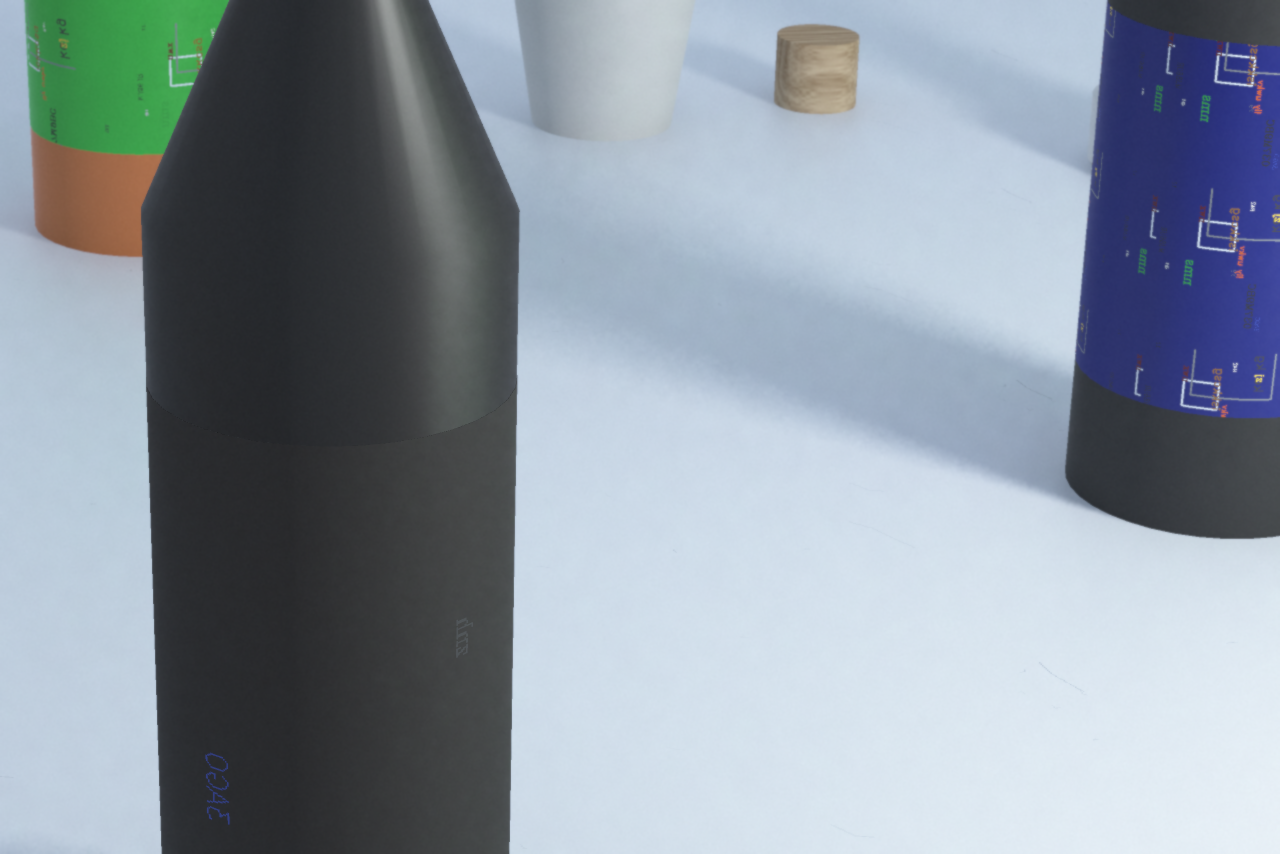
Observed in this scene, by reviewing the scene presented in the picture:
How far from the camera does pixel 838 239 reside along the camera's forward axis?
1.190 m

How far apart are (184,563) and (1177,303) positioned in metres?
0.394

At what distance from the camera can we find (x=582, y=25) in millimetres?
1274

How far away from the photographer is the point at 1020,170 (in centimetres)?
128.0

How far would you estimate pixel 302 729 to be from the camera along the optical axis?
619 millimetres

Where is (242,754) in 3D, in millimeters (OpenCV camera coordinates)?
(-81, 67, 625)

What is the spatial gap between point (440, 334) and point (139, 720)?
9.81 inches

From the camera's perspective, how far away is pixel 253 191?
22.99 inches

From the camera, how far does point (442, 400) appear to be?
60.1 cm

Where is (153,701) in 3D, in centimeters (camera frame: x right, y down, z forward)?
(-13.0, 7.3, 81.6)

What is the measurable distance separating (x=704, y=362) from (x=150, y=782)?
341 mm

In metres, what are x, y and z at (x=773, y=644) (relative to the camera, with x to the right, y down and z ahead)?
(0.037, 0.061, 0.859)

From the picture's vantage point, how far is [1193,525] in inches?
36.85

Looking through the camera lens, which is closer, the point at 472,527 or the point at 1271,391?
the point at 472,527

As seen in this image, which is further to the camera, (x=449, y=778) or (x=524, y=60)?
(x=524, y=60)

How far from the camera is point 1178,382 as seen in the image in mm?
921

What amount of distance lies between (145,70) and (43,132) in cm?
5.4

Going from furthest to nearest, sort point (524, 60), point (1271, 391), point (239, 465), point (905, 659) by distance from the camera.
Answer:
point (524, 60) > point (1271, 391) > point (905, 659) > point (239, 465)

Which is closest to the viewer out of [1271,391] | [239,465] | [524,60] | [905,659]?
[239,465]

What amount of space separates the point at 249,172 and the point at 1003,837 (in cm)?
28.6

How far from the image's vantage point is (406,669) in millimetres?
619

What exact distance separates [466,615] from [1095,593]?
12.64 inches
